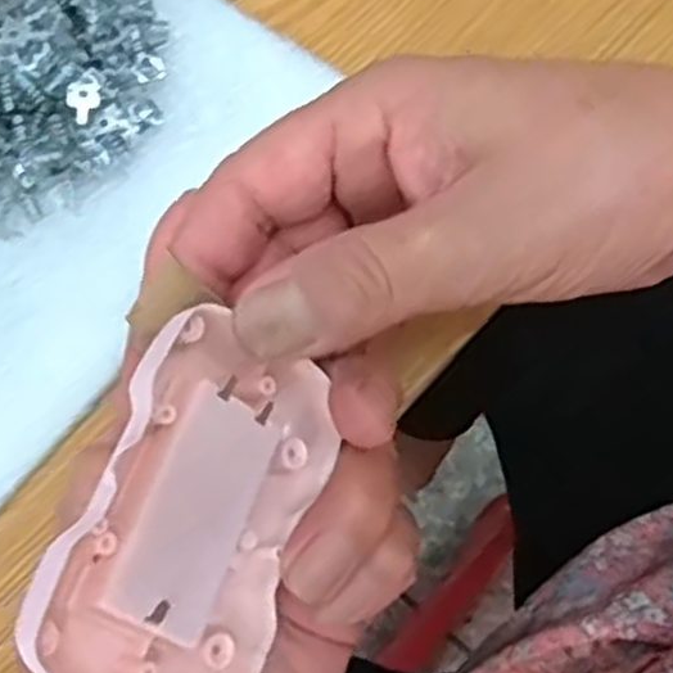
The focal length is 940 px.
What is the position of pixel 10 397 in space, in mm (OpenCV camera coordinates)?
(-107, 19, 316)

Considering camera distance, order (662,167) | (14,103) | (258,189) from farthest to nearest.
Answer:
(14,103) > (258,189) > (662,167)

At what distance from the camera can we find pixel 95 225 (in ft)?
1.075

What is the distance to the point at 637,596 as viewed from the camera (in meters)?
0.348

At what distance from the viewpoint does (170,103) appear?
33.7 centimetres

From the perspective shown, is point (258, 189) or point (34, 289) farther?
point (34, 289)

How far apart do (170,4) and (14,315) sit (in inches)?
5.03

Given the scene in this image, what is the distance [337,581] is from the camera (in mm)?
219

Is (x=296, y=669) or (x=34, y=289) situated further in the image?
(x=34, y=289)

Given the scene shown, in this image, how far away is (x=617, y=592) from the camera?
0.361 meters

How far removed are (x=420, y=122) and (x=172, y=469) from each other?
3.71 inches

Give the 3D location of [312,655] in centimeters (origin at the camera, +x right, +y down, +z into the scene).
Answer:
(-0.6, 8.3, 25.3)

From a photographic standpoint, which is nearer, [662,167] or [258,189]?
[662,167]

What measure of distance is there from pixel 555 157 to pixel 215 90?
0.175 meters

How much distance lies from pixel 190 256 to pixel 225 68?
5.59 inches

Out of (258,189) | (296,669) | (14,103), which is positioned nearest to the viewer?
(258,189)

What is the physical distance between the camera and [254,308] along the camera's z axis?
20.5cm

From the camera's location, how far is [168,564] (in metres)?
0.204

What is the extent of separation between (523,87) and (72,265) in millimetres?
178

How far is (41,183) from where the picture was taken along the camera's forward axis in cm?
32.6

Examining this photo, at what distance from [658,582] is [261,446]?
0.196m

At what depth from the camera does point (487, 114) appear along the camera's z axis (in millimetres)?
208

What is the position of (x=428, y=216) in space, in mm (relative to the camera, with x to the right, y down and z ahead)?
(20, -26, 201)
